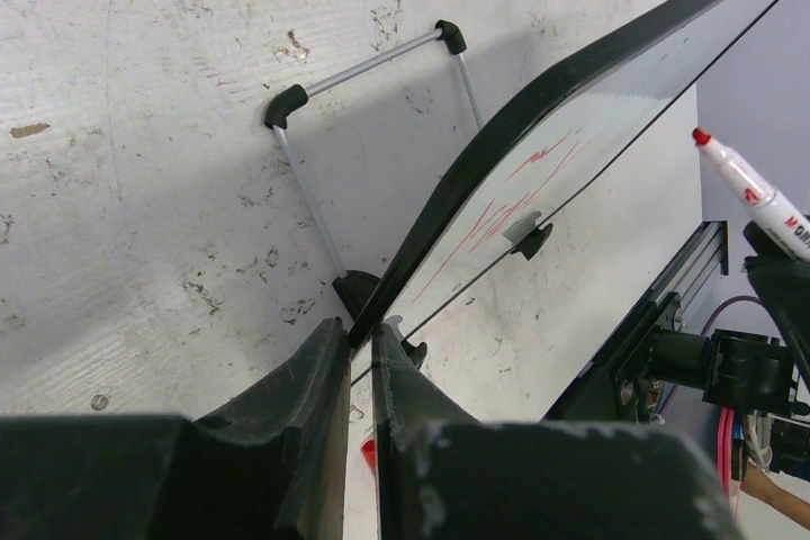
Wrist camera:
The marker sits 13.1 cm from the gripper's fingertips.
